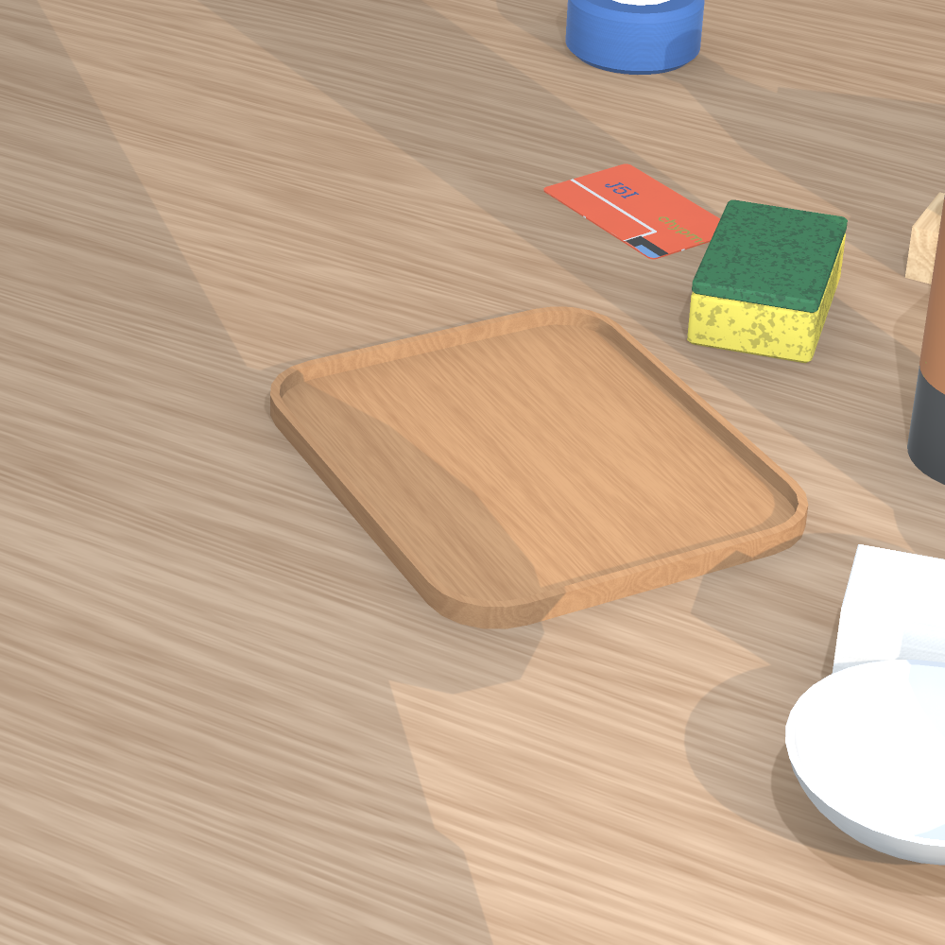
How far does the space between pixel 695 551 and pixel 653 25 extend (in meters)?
0.461

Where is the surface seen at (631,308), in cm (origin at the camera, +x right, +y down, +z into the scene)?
(7.2, -7.4, 115.4)

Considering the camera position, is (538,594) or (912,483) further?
(912,483)

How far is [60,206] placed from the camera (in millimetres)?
1219

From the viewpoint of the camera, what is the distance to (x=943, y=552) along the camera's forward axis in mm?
999

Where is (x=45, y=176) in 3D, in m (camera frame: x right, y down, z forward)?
(-0.207, -0.144, 1.245)

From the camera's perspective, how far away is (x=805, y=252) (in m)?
1.137

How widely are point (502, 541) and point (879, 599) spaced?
0.160 m

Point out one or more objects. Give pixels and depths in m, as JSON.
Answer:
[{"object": "card", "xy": [637, 210], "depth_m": 1.235}]

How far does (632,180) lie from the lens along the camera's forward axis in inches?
49.66

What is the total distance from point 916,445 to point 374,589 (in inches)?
9.44

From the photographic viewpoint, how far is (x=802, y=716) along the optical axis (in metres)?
0.870

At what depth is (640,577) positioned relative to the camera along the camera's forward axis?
964mm

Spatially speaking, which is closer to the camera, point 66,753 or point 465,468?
point 66,753

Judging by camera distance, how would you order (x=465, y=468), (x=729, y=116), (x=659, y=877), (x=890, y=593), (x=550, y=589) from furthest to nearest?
1. (x=729, y=116)
2. (x=465, y=468)
3. (x=550, y=589)
4. (x=890, y=593)
5. (x=659, y=877)

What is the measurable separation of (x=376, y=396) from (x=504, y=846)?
0.284m

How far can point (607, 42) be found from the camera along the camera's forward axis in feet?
4.465

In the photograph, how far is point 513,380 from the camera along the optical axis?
109.2cm
